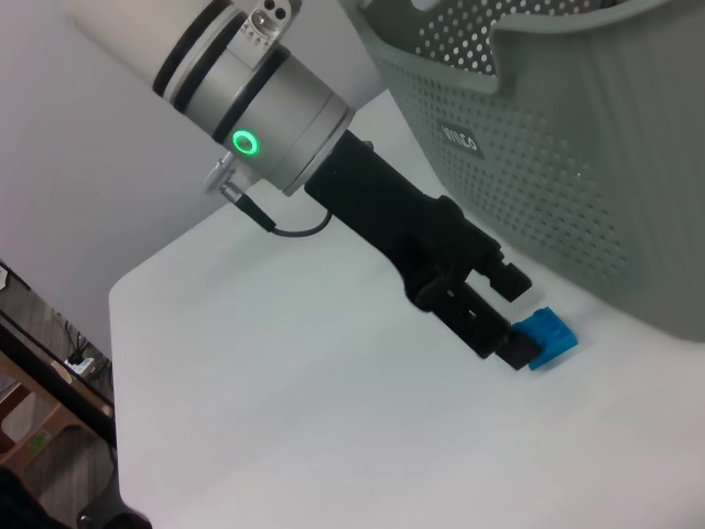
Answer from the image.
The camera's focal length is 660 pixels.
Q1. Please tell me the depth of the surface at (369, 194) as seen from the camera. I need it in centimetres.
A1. Its depth is about 34.0 centimetres.

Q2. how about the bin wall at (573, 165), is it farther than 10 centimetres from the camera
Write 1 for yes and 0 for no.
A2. 1

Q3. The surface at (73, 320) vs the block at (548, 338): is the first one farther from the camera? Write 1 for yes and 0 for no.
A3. 1

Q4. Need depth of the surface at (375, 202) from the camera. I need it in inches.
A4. Estimated at 13.4 inches.

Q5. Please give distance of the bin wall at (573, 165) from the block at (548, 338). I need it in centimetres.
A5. 12.1 centimetres or so.

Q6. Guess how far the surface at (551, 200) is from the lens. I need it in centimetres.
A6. Roughly 34.8 centimetres from the viewpoint.

